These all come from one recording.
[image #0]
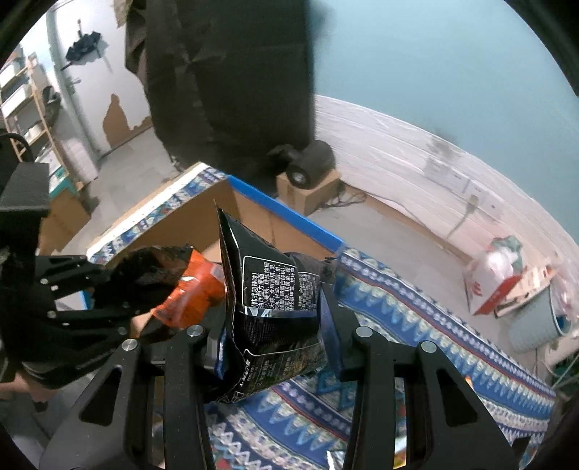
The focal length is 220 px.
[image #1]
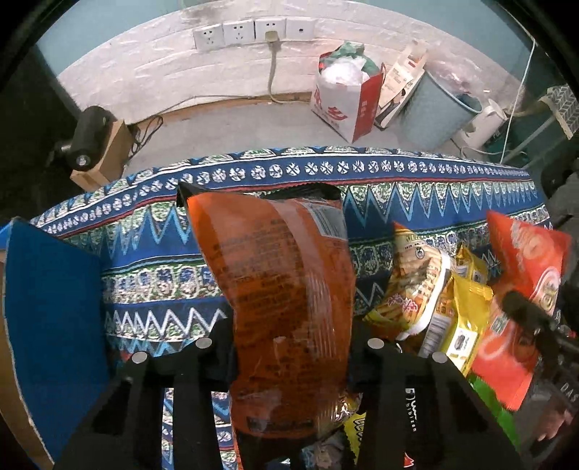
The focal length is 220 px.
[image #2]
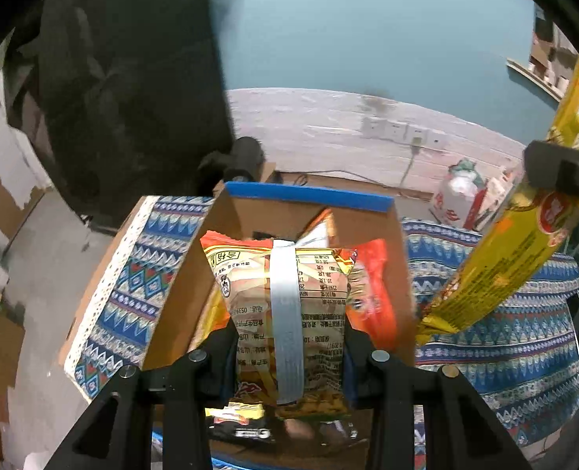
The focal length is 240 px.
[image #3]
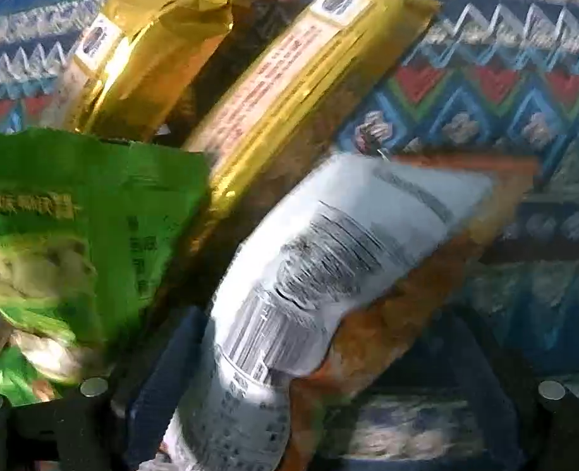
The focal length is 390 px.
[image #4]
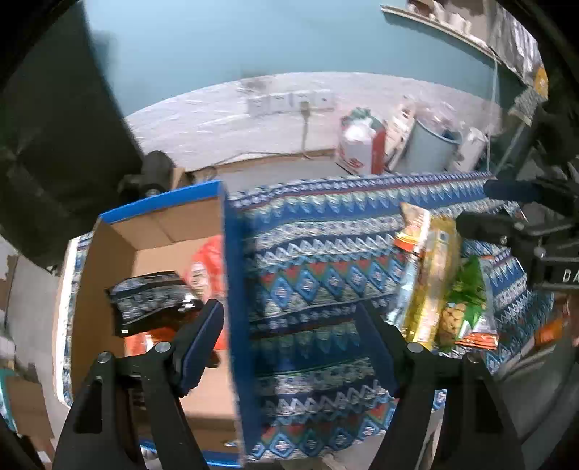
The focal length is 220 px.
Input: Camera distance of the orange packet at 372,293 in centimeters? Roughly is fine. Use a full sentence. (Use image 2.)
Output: The image puts the orange packet at 372,293 at a depth of 25 cm.
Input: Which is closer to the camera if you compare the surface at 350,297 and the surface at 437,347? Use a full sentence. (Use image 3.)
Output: Of the surface at 437,347 and the surface at 350,297, the one nearer the lens is the surface at 350,297.
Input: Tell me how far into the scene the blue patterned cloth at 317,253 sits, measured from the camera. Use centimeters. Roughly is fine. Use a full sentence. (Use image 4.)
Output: The z-distance from the camera to the blue patterned cloth at 317,253 is 31 cm.
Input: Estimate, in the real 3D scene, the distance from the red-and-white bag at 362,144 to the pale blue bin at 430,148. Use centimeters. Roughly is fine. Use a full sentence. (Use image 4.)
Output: The direct distance between the red-and-white bag at 362,144 and the pale blue bin at 430,148 works out to 34 cm.
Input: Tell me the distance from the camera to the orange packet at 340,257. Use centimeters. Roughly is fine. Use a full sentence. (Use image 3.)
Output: Relative to the camera, the orange packet at 340,257 sits at a depth of 9 cm.
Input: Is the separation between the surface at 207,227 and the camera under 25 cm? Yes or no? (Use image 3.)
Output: Yes
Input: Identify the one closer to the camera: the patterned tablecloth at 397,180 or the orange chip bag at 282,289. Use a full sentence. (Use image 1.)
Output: Between the orange chip bag at 282,289 and the patterned tablecloth at 397,180, the nearer to the camera turns out to be the orange chip bag.
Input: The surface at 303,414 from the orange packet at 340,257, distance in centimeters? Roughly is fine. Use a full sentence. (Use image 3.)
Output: A string stretched from the surface at 303,414 to the orange packet at 340,257 would measure 4 cm.
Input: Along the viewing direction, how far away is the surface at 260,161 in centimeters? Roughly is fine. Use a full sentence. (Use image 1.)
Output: The image puts the surface at 260,161 at a depth of 17 cm.
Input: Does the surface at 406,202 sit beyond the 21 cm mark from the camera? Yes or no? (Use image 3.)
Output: No
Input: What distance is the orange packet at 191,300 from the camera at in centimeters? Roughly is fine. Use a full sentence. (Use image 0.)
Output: The camera is separated from the orange packet at 191,300 by 25 cm.
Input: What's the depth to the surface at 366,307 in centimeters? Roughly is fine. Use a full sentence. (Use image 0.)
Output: The surface at 366,307 is at a depth of 29 cm.
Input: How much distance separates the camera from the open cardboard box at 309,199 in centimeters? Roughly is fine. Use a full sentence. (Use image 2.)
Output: The distance between the lens and the open cardboard box at 309,199 is 31 cm.
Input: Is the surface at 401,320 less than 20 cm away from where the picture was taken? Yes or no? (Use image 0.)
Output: No
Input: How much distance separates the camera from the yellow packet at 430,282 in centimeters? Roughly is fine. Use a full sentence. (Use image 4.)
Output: The depth of the yellow packet at 430,282 is 24 cm.
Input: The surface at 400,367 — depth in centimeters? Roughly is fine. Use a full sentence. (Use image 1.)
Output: The range from the camera to the surface at 400,367 is 6 cm.
